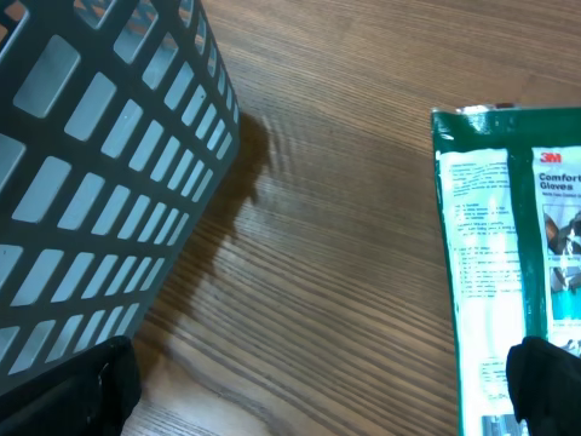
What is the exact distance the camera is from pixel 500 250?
0.278 meters

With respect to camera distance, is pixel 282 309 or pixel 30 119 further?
pixel 282 309

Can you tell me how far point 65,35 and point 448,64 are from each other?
30.0 centimetres

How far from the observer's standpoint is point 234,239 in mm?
338

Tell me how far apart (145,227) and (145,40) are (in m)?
0.111

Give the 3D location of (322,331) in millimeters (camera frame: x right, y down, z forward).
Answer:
(26, 90, 310)

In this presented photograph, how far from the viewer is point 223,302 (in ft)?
1.082

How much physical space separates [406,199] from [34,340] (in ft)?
0.847

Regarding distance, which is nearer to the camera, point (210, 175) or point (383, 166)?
point (210, 175)

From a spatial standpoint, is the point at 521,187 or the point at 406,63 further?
the point at 406,63

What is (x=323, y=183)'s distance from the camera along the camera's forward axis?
333 mm

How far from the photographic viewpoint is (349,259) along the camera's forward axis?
317 millimetres

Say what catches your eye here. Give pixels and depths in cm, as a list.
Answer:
- package [522, 242]: 27.7 cm

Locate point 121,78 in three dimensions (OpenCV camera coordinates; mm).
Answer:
(-69, -57, 168)

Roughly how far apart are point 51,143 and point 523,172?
0.980 ft

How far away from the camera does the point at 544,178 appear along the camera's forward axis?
28.3 cm

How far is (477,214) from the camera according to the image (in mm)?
287

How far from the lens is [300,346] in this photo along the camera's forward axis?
0.311 meters
